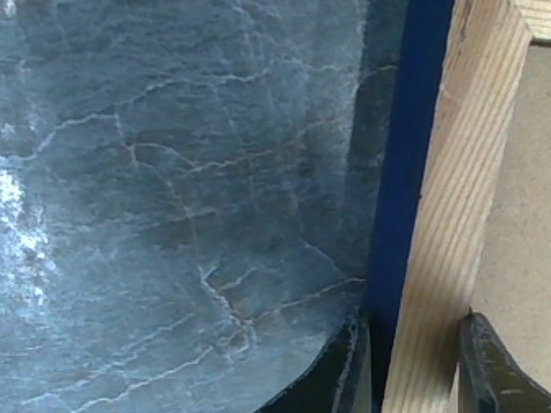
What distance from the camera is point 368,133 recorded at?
13.5cm

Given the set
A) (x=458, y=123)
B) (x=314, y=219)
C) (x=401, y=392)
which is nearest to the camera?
(x=401, y=392)

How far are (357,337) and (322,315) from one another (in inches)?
0.97

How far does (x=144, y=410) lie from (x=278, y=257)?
0.140 feet

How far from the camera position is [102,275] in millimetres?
137

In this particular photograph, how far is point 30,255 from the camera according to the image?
0.437ft

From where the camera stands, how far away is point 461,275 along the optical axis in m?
0.131

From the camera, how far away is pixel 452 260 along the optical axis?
0.422 ft

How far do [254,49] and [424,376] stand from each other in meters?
0.062

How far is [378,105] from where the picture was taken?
0.435ft

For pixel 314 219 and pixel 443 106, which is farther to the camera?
pixel 314 219

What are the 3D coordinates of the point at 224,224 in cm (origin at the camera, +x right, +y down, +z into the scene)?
(-0.9, 0.3, 13.7)

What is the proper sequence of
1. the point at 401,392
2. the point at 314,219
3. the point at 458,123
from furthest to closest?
the point at 314,219
the point at 458,123
the point at 401,392

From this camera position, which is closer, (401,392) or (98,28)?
(401,392)

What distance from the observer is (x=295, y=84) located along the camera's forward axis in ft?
0.421

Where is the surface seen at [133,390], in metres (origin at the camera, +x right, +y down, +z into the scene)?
(-0.028, 0.037, 0.149)

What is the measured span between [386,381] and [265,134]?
0.052m

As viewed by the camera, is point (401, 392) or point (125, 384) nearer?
point (401, 392)

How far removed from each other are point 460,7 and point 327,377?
61mm

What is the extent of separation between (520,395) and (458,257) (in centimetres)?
4.0

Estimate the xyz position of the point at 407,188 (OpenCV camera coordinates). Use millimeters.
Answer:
(24, -3, 126)

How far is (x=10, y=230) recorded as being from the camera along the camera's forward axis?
0.429ft

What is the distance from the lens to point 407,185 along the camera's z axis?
0.126 meters
